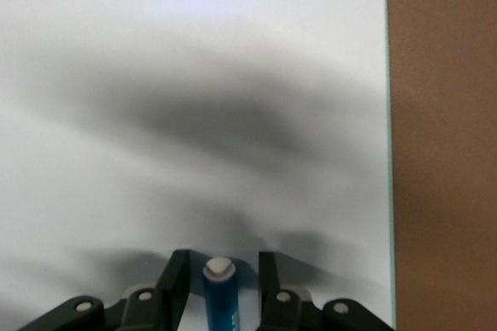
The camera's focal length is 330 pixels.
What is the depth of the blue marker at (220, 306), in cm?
15.5
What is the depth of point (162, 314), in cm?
11.5
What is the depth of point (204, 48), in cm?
13.7
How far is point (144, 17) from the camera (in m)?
0.13
